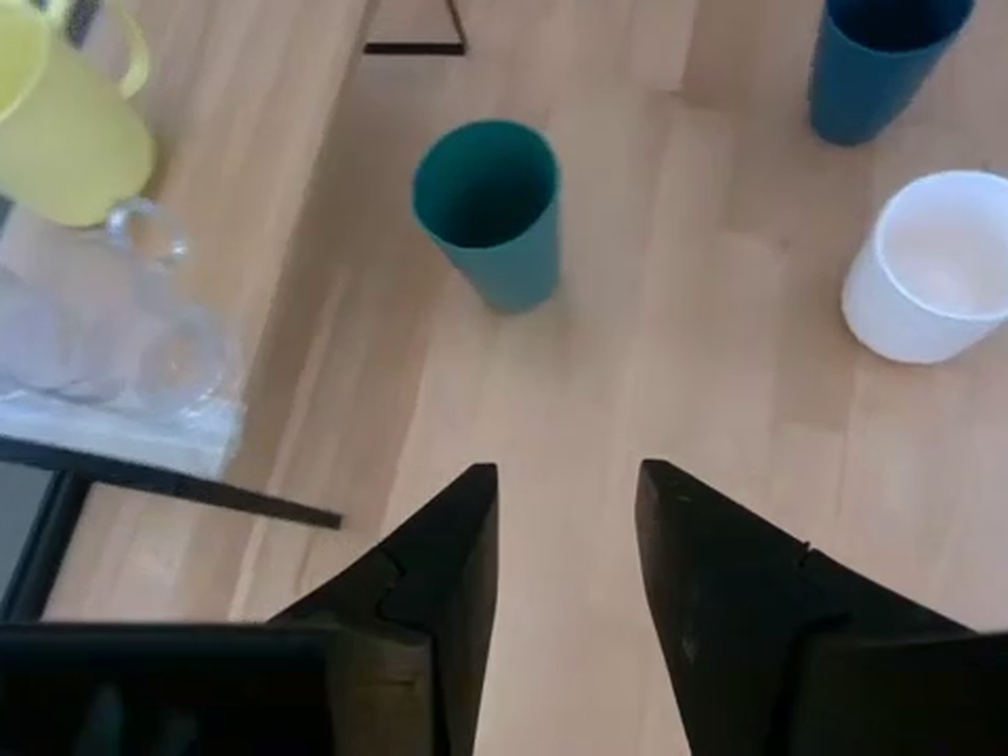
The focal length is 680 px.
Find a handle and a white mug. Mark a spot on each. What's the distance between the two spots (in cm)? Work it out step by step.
Handle: at (135, 38), depth ~ 41.5 cm
White mug: at (956, 265), depth ~ 41.1 cm
Difference across the image ~ 52.3 cm
Depth difference = 41.5 - 41.1 = 0.4 cm
Straight-line distance = sqrt(difference across the image**2 + depth difference**2) = sqrt(52.3**2 + 0.4**2) = 52.3 cm
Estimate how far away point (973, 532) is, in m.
0.389
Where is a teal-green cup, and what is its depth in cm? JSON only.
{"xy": [484, 185], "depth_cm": 43.6}
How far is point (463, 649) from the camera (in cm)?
7.9
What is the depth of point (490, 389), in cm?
47.3
